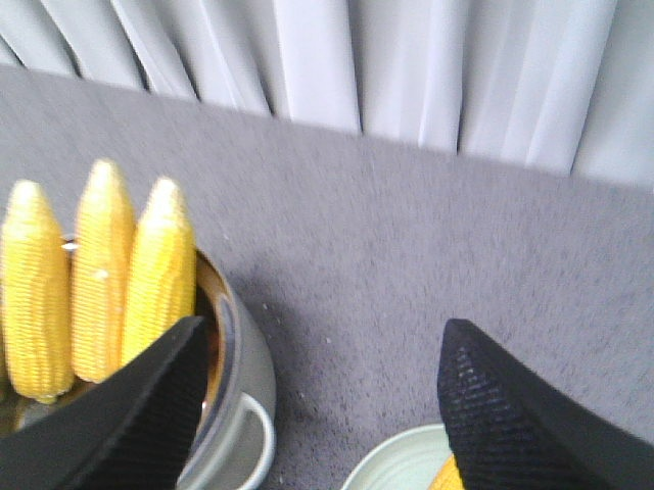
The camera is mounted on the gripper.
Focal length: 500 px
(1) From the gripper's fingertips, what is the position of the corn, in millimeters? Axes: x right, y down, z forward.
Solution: (-211, -4, 249)
